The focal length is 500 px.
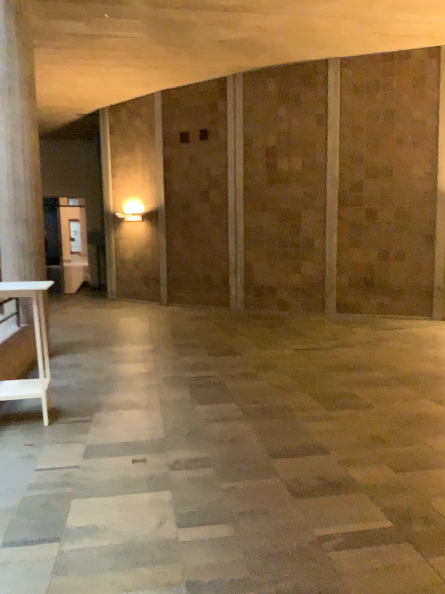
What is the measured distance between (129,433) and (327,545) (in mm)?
1896

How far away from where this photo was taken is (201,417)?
426 cm

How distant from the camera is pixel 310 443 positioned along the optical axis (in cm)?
373

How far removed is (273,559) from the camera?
2.40 m

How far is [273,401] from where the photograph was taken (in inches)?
184

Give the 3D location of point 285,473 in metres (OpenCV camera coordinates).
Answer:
(0.42, 1.21, 3.27)

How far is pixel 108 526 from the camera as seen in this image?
106 inches

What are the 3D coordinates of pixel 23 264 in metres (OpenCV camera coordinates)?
(-1.74, -0.23, 4.34)

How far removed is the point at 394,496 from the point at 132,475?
1.64 meters

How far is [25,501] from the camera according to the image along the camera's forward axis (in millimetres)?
2965

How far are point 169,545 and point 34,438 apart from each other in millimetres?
1788

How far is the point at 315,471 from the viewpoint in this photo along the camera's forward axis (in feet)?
10.8

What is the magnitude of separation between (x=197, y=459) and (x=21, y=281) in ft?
7.22

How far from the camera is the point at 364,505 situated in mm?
2855

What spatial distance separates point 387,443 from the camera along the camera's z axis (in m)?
3.71

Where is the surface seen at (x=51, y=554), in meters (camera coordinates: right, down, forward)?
(-0.85, 1.31, 2.46)
